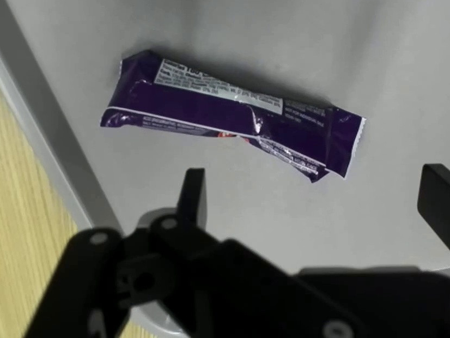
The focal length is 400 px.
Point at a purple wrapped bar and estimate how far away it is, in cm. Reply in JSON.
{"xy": [229, 109], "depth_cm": 21.0}
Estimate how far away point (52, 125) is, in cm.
23.9
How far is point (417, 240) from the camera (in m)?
0.291
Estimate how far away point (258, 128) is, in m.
0.210
